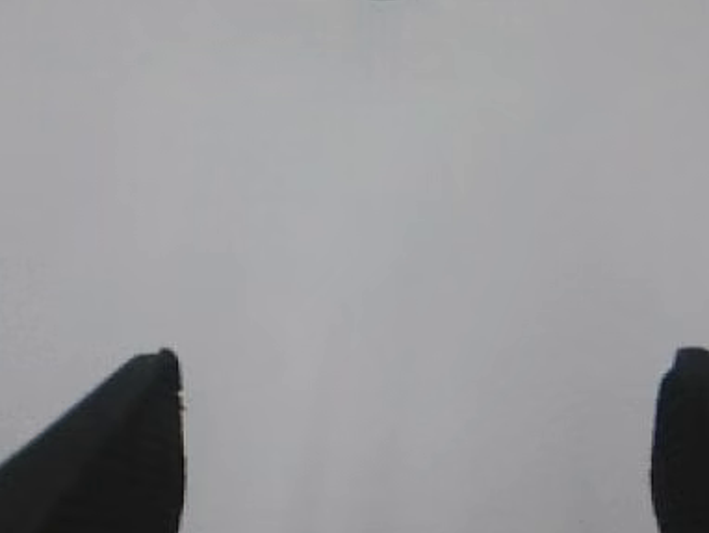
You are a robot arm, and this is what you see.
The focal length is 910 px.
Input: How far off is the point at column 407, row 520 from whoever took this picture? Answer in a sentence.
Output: I'd say 33.8 centimeters.
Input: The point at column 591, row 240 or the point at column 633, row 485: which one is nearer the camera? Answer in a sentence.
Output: The point at column 633, row 485 is closer to the camera.
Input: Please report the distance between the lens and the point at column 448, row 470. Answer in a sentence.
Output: Its depth is about 34.7 centimeters.
